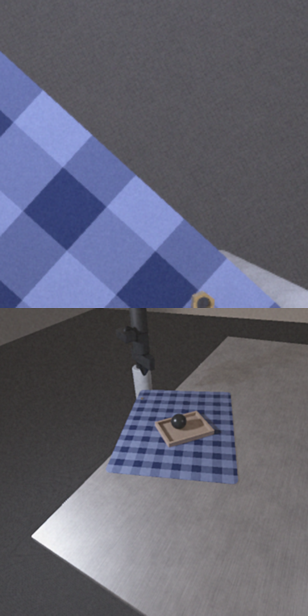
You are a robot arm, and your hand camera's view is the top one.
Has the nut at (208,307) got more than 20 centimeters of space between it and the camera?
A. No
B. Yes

B

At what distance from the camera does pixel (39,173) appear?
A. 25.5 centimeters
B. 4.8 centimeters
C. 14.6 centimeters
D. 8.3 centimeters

A

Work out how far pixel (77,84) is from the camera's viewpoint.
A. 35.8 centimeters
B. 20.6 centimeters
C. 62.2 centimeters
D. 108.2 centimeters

D

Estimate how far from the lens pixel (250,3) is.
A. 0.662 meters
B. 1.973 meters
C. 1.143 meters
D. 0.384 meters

C

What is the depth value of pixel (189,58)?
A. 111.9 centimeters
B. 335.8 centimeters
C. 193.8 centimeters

A

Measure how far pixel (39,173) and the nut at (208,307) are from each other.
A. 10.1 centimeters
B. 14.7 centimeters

A

